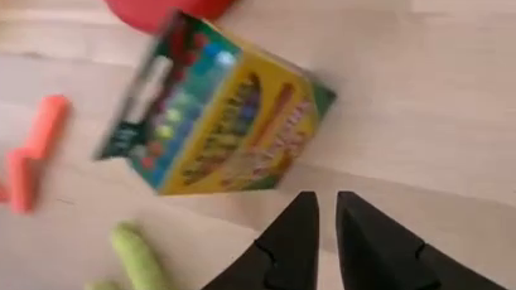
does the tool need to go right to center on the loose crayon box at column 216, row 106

no

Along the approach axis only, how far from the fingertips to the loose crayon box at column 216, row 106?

6.3 cm

